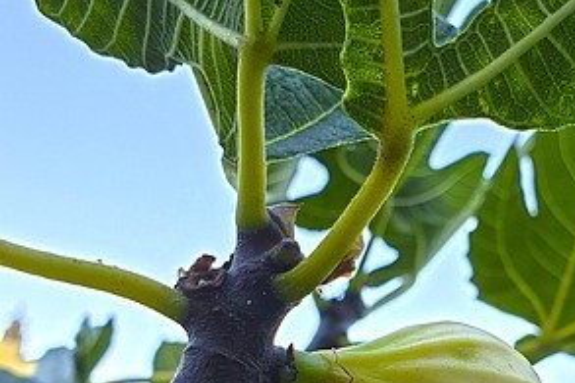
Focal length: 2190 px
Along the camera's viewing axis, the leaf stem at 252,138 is 0.464 meters out.
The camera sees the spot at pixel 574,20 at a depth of 0.476 meters.
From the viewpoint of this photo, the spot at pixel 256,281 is 0.450 meters away.
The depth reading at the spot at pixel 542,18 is 0.475 meters.
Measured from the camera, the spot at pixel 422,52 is 0.461 meters away.
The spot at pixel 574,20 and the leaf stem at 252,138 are 0.075 meters apart.
